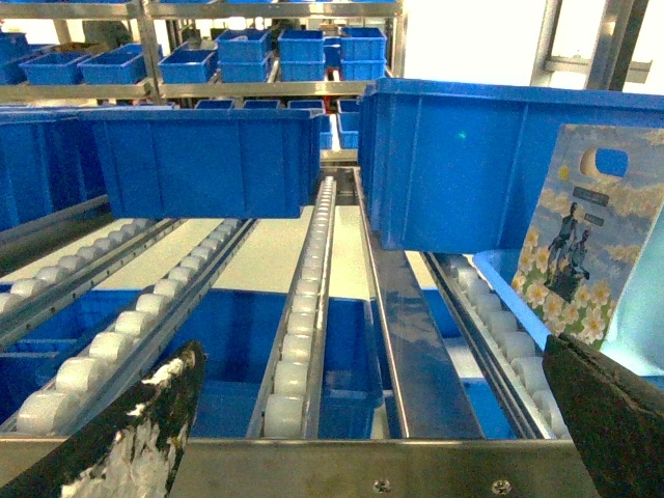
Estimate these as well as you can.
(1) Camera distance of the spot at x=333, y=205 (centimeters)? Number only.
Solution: 81.9
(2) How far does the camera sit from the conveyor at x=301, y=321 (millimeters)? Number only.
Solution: 367
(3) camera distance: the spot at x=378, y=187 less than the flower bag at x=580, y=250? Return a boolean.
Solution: false
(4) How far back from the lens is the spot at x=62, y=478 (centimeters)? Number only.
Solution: 6.1
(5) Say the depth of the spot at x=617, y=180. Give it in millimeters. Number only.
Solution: 269
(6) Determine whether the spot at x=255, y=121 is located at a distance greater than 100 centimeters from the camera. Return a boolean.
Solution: false
